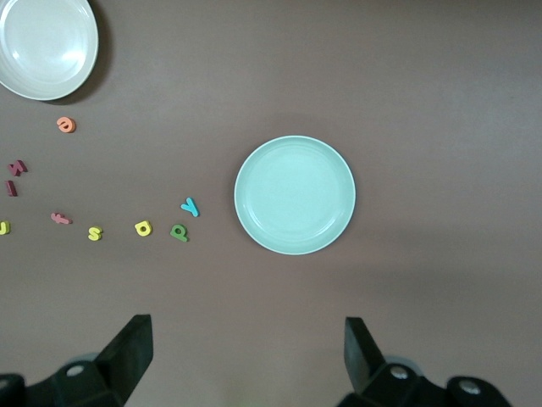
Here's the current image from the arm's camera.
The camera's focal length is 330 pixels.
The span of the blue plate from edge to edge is 19.8 cm.
